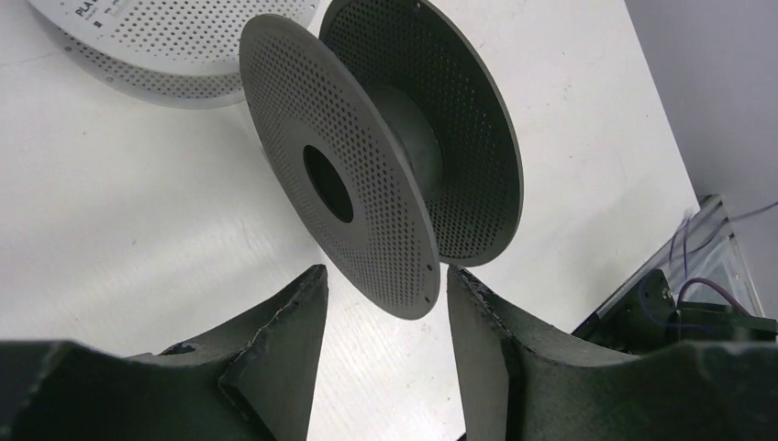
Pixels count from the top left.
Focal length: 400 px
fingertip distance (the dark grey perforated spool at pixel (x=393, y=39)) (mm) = 140
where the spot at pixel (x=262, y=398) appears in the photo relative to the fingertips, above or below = below
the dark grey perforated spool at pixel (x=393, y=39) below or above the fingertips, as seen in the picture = above
